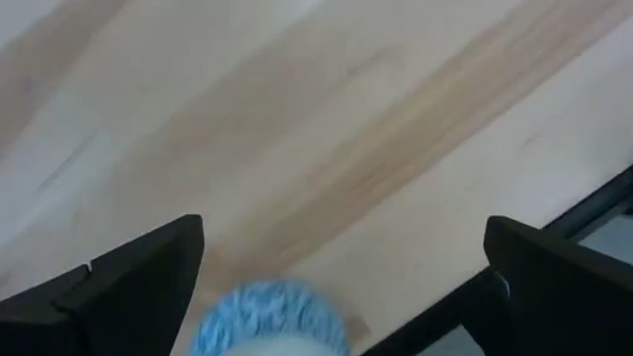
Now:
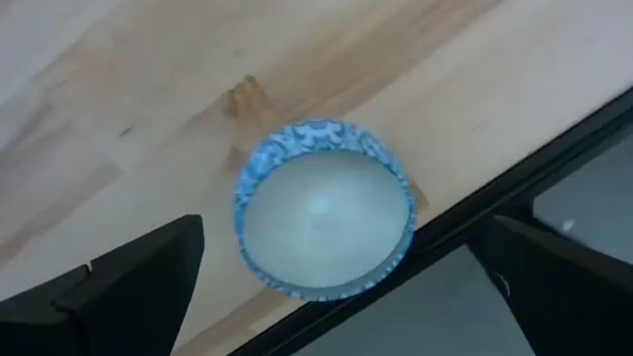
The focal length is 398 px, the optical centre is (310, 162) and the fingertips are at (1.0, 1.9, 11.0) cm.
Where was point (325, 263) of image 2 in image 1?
out of view
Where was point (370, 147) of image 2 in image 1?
[310, 319]
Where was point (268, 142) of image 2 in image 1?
[218, 315]
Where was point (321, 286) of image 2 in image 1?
out of view
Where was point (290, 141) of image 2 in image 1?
[237, 322]
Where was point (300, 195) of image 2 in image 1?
out of view
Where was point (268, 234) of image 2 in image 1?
out of view
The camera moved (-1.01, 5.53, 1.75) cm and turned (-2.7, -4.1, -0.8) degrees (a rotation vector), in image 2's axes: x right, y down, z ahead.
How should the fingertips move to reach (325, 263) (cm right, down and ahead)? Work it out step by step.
Match in image 1: out of view, so can't triangulate
Depth by eye ≈ 14.0 cm
Right of the camera = (x - centre x) × depth / focal length = (325 - 310) × 14.0 / 398 = 0.5 cm
Down from the camera = (y - centre y) × depth / focal length = (263 - 162) × 14.0 / 398 = 3.6 cm
From the fingertips = (right, down, depth) - fingertips = (0.5, 3.6, 14.0) - (1.0, 1.9, 11.0) = (-0.5, 1.7, 3.0) cm
Would closing now pinch that exact spot? no
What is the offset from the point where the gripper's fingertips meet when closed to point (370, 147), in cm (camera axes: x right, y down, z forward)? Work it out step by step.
Match in image 1: (310, 319)
Lens distortion: small
Corrected for the turn = (310, 319) rotated by (2.7, 4.1, 0.8) degrees = (336, 298)
Disparity in y = 298 - 147 = 151 px
Pixels from centre = 298 - 162 = 136 px
Depth = (focal length × move down - pixels from centre × move ahead) / disparity = (398 × 5.53 - 136 × 1.75) / 151 = (2200.94 - 238) / 151 = 1962.94 / 151 = 13.0 cm
Right of the camera = (x - centre x) × depth / focal length = (370 - 310) × 13.0 / 398 = 2.0 cm
Down from the camera = (y - centre y) × depth / focal length = (147 - 162) × 13.0 / 398 = -0.5 cm
From the fingertips = (right, down, depth) - fingertips = (2.0, -0.5, 13.0) - (1.0, 1.9, 11.0) = (1.0, -2.4, 2.0) cm
Would closing now pinch that exact spot? no
